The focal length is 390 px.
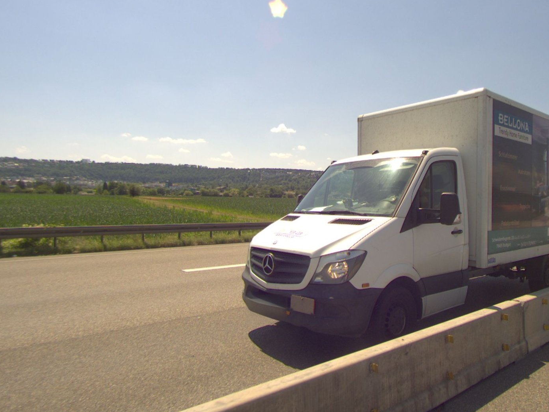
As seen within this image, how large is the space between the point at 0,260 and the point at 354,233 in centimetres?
1031

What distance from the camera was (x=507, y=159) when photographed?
5096mm

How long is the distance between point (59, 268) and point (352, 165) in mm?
7502

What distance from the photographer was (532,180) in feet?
18.2

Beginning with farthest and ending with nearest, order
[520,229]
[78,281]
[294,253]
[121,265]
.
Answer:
[121,265]
[78,281]
[520,229]
[294,253]

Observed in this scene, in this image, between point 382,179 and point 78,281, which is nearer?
point 382,179

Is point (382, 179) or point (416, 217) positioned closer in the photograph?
point (416, 217)

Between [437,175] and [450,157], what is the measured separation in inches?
16.0

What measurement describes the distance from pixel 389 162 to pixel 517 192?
196 centimetres

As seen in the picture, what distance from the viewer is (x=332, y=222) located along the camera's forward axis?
462 cm

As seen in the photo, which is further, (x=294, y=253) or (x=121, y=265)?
(x=121, y=265)

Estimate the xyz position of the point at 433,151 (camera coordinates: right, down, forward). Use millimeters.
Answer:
(1994, -660, 4762)

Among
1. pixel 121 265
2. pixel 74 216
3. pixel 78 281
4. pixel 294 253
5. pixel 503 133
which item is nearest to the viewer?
pixel 294 253

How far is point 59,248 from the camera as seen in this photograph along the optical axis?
12.6m

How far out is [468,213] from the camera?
4780mm

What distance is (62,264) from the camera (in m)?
10.2

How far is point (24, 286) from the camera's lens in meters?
7.59

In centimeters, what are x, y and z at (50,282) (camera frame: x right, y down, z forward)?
(-428, 141, 799)

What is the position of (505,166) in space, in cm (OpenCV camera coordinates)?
(312, -51, 505)

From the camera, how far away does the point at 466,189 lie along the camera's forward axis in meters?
4.91

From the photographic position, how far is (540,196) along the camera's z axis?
228 inches

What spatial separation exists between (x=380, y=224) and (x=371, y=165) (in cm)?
140

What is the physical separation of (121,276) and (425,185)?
6.63 m
